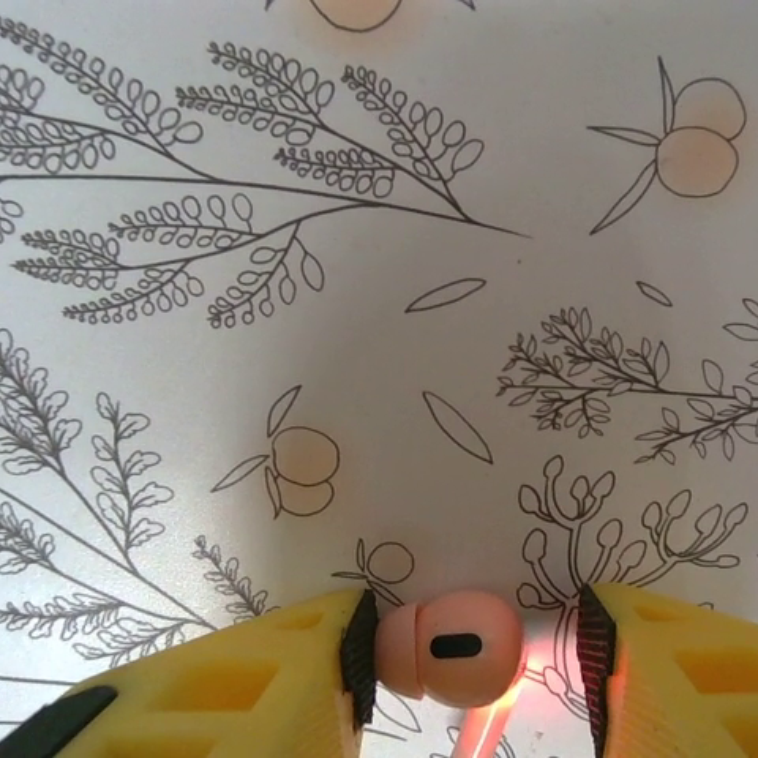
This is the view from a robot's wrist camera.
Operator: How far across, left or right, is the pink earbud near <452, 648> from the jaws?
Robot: 0.004 metres left
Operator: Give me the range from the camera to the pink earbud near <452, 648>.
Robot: about 0.087 metres
